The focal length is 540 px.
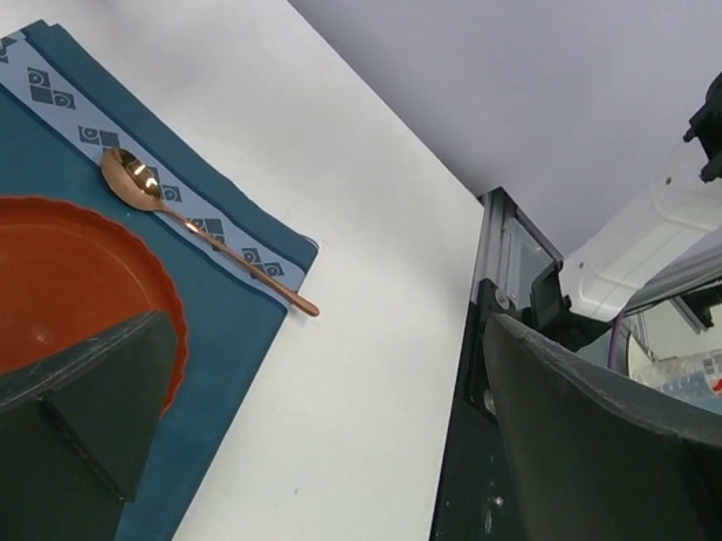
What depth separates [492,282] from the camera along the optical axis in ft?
2.390

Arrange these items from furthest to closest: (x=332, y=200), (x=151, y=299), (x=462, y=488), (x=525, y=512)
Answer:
(x=332, y=200) > (x=462, y=488) > (x=151, y=299) > (x=525, y=512)

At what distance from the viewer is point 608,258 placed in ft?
1.631

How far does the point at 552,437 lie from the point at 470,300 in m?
0.592

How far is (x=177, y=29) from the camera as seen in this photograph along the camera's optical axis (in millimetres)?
522

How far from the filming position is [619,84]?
69.7 cm

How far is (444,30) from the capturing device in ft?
2.323

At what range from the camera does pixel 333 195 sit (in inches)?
22.88

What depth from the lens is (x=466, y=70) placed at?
0.737 metres

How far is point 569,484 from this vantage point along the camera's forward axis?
0.310 ft

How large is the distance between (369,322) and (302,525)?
20.3 cm

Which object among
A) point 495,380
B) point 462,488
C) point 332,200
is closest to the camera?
point 495,380

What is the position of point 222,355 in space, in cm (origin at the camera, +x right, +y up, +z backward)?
(-10.3, -6.3, -39.6)

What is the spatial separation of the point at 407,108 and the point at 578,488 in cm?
76.3

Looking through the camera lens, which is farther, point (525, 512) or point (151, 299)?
point (151, 299)

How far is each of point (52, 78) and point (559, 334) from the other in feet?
1.735

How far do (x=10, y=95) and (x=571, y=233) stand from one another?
781 millimetres

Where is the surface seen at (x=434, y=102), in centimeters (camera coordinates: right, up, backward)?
(10.7, 24.5, -78.1)

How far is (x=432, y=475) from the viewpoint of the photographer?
1.666ft

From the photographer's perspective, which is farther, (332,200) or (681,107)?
(681,107)

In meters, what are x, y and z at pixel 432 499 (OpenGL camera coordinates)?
(0.065, -0.210, -0.495)

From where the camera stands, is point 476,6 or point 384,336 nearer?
point 384,336
